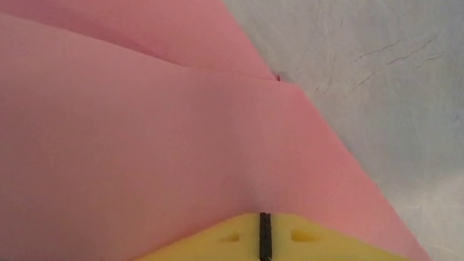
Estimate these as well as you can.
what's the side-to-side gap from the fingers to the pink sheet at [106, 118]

Left: 3 centimeters.

